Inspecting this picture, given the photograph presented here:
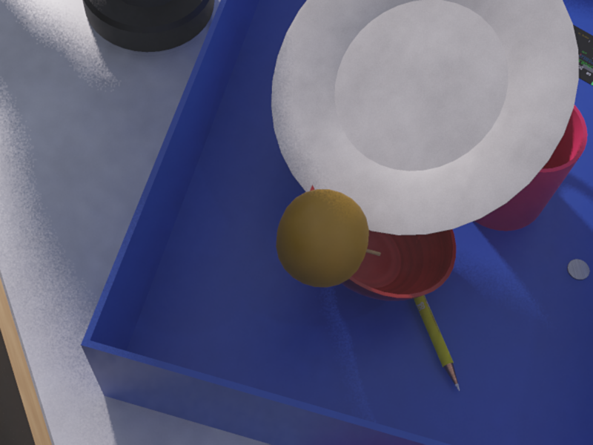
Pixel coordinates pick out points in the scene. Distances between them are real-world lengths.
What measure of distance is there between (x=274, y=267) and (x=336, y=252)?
149 mm

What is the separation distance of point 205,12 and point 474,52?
0.27 meters

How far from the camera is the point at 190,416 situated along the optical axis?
64.8 cm

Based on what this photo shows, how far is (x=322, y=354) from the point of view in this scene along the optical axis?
688mm

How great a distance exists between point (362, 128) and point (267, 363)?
7.73 inches

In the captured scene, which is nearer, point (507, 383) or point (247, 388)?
point (247, 388)

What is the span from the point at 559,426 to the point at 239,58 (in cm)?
42.2

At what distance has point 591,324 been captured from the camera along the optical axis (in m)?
0.72

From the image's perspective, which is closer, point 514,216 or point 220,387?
point 220,387

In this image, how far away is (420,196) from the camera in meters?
0.64

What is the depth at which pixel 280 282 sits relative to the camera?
28.09 inches

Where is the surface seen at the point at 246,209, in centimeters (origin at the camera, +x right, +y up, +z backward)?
(-4.2, 1.1, -74.1)

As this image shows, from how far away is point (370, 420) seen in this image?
2.192ft

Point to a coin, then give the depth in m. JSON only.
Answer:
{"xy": [578, 269], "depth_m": 0.736}

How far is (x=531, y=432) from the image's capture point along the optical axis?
0.67 m

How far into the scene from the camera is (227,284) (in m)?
0.71

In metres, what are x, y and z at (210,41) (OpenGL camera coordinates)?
(-0.066, 0.139, -0.672)

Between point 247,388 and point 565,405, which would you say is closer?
point 247,388
